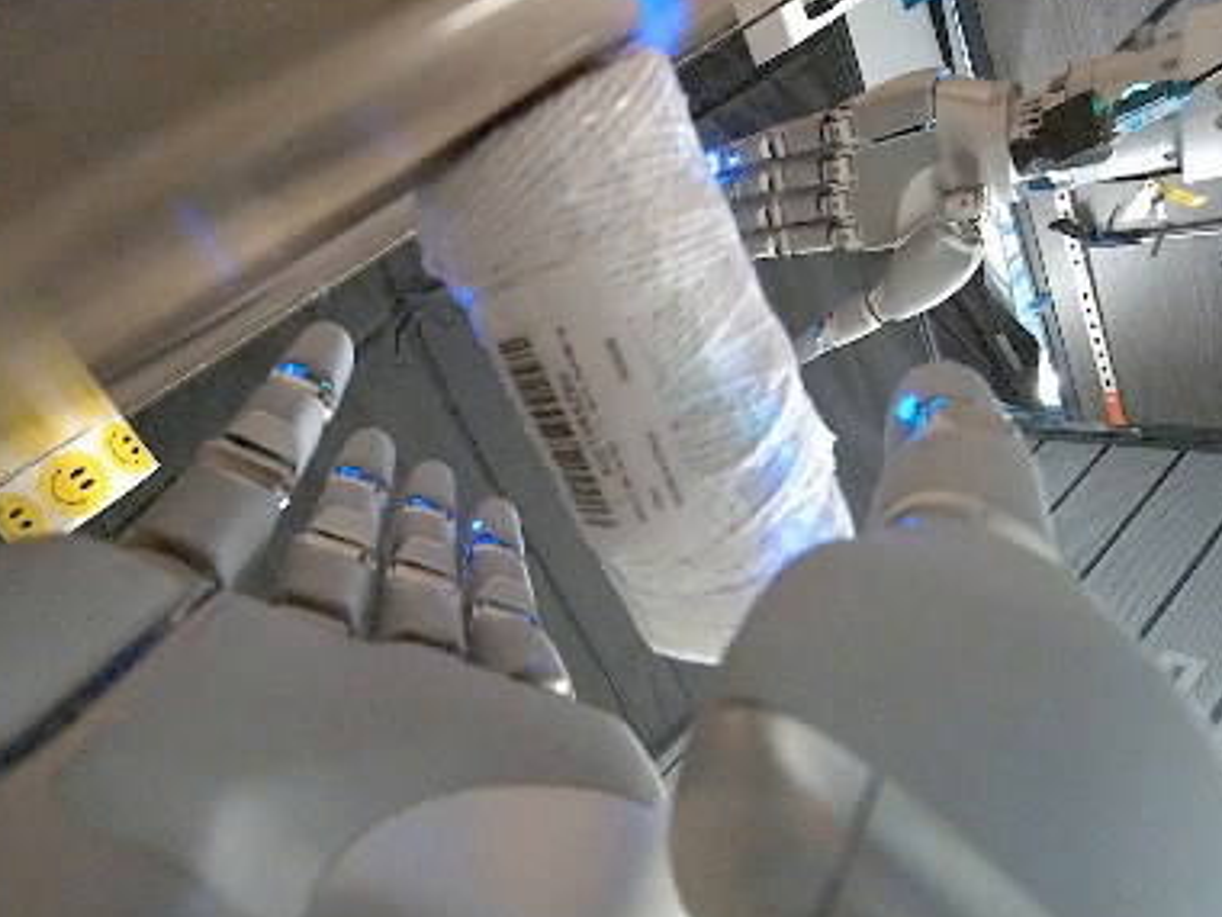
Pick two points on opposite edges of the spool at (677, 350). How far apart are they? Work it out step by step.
True span ≈ 4.6 cm
Edge pixels: (531, 435), (765, 300)
Apparent span = sqrt((765 - 531)^2 + (435 - 300)^2) = 270 px
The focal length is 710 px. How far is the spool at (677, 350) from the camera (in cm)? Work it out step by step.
Distance = focal length * true span / apparent span = 710 * 4.6 / 270 = 12.1 cm
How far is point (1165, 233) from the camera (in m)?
1.799
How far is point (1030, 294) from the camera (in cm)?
222.6
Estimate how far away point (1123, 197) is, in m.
1.851
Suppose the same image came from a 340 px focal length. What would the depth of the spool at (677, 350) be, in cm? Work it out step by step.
Distance = focal length * true span / apparent span = 340 * 4.6 / 270 = 5.8 cm
